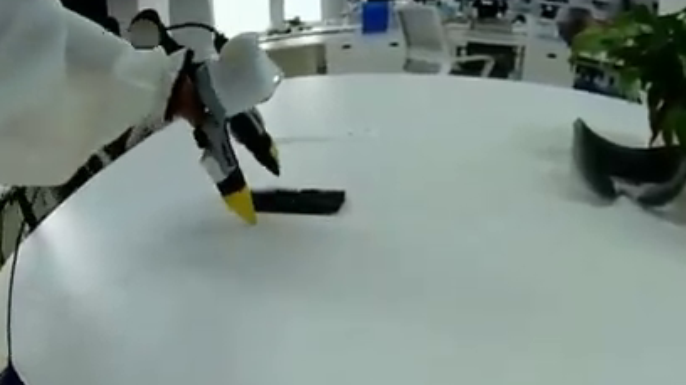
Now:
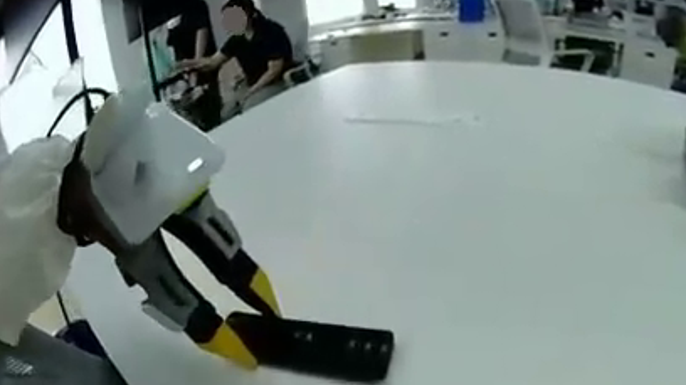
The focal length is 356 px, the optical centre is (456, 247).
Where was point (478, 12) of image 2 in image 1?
[382, 23]
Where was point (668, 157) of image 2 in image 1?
[558, 152]
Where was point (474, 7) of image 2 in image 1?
[379, 18]
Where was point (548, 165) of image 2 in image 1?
[437, 171]
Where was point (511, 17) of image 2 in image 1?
[413, 26]
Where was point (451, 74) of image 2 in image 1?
[351, 87]
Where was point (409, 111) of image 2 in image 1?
[303, 128]
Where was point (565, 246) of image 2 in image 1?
[452, 249]
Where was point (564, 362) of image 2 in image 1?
[454, 363]
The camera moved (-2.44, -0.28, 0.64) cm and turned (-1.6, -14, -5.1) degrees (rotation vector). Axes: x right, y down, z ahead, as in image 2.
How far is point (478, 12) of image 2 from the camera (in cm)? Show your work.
In image 1: (382, 23)
Lens distortion: too large to triangulate
Depth ≈ 263.7 cm
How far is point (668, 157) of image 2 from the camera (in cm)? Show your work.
In image 1: (558, 152)
Lens distortion: too large to triangulate
Depth ≈ 47.6 cm
